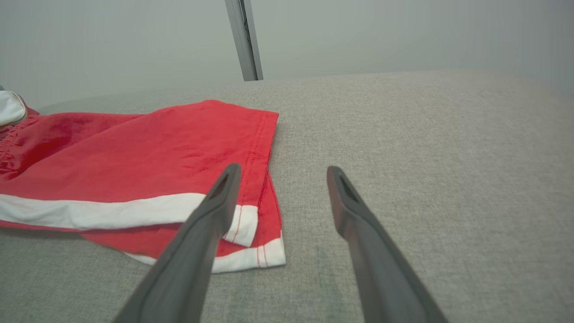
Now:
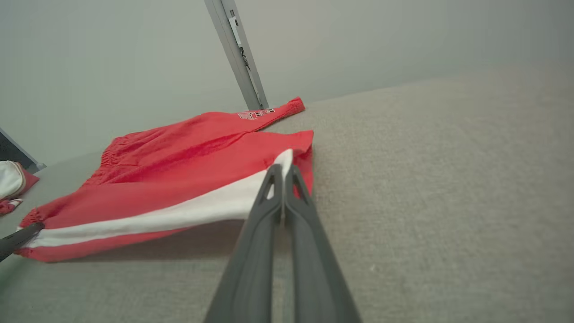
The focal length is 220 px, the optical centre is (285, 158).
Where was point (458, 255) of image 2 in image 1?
[394, 171]
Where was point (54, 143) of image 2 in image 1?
[41, 90]
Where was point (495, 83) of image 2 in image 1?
[452, 79]
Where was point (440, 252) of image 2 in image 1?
[383, 170]
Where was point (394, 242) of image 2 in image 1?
[354, 163]
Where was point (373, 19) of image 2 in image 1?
[369, 15]
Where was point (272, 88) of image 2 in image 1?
[269, 64]
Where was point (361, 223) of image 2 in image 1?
[333, 152]
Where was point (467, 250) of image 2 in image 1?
[401, 170]
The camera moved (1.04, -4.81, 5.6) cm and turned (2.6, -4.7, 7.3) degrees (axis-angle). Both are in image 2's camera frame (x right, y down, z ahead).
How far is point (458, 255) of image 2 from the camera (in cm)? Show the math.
In image 1: (394, 171)
Lens distortion: small
With the camera's turn undone = (394, 171) rotated by (-2.6, 4.7, -7.3) degrees = (419, 166)
Parallax in y = 166 - 255 = -89 px
Pixels from centre = 166 - 158 = 8 px
Depth = (focal length * move down - pixels from centre * move ahead) / parallax = (220 * (-4.81) - 8 * 5.6) / (-89) = (-1058.2 - 44.8) / (-89) = -1103 / (-89) = 12.4 cm
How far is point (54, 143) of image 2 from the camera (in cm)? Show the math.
In image 1: (41, 90)
Lens distortion: too large to triangulate
Depth: about 80.8 cm
